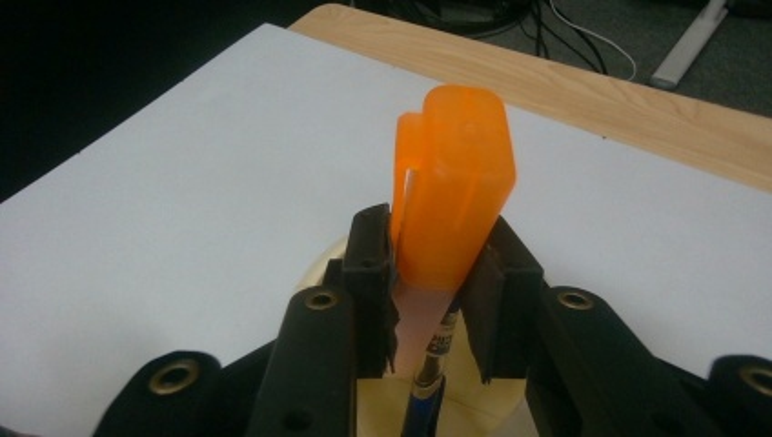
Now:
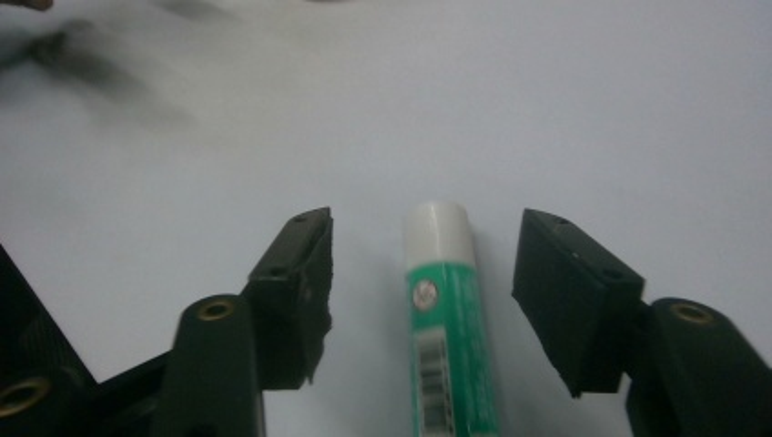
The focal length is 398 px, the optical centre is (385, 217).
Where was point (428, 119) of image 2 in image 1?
out of view
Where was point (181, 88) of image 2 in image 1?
out of view
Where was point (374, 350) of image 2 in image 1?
out of view
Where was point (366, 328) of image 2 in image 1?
out of view
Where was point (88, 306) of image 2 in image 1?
out of view
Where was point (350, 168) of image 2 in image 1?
out of view
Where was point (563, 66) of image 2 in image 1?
out of view
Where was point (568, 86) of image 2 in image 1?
out of view
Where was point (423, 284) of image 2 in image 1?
out of view
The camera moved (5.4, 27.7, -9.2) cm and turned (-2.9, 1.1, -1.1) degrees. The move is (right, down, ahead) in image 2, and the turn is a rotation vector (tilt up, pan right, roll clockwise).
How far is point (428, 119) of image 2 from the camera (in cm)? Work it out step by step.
Same point in image 1: out of view, so can't triangulate
Depth ≈ 20.4 cm
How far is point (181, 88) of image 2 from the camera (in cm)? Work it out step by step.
Same point in image 1: out of view, so can't triangulate
Depth ≈ 24.8 cm
